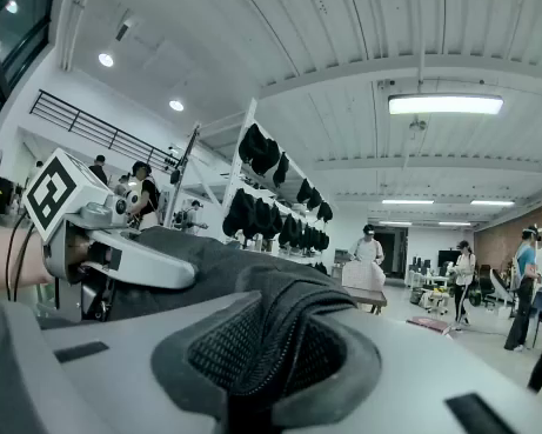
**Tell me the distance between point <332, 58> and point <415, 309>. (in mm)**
4937 millimetres

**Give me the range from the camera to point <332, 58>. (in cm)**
129.1 centimetres

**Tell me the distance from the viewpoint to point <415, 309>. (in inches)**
123.4 inches

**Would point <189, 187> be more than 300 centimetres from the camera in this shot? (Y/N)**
N

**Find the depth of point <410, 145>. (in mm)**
1866 millimetres

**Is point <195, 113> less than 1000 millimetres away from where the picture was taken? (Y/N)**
N

